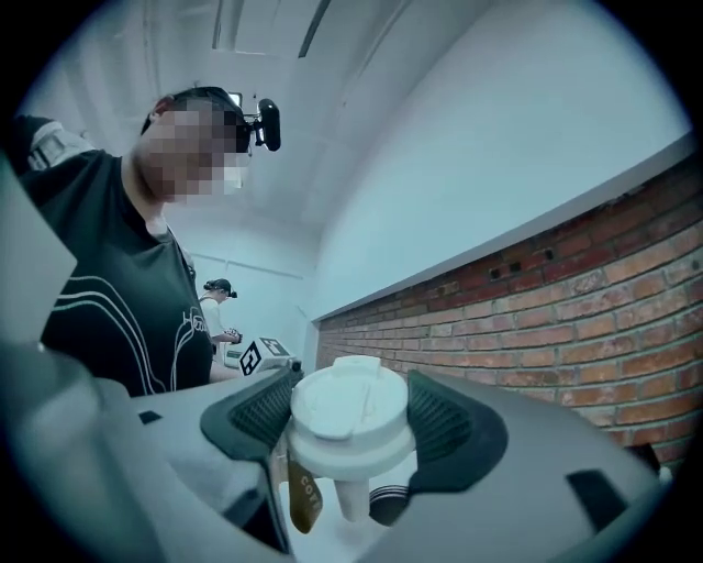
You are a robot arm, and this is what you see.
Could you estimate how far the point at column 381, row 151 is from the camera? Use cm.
I'd say 119.3 centimeters.
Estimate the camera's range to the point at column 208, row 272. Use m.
Approximately 1.974 meters.
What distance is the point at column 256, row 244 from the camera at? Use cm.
It's about 240.8 centimeters away.
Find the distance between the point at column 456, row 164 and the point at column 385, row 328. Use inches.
About 36.1 inches apart.
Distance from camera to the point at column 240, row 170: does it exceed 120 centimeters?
yes
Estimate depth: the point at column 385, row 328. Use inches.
Roughly 39.2 inches.
